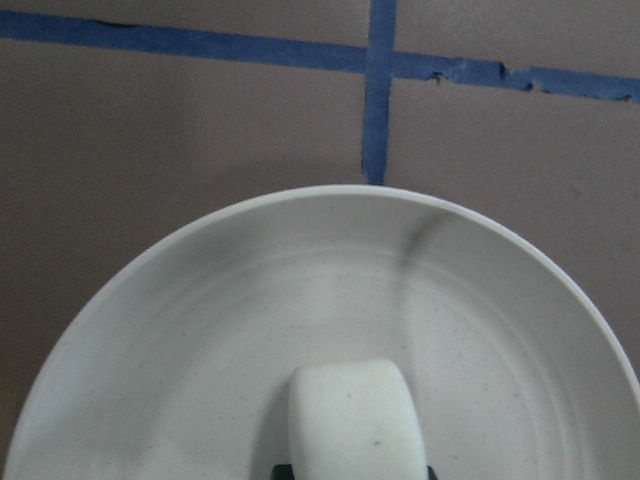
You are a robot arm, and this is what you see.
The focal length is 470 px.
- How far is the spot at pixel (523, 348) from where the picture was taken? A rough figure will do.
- 0.16 m
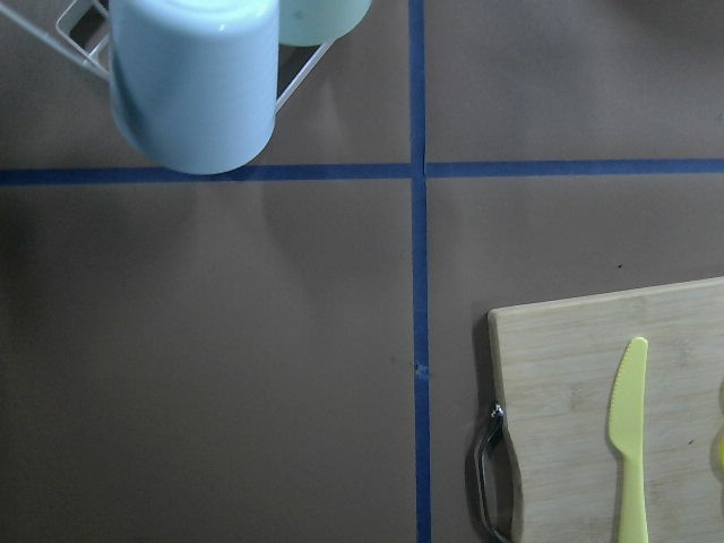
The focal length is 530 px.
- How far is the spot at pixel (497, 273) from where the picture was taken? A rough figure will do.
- 0.35 m
